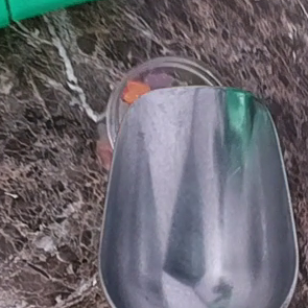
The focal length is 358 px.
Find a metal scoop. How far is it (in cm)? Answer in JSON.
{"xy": [199, 218], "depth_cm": 10.1}
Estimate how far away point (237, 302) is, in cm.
9.3
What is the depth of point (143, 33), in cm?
26.1
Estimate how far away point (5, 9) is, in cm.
14.7
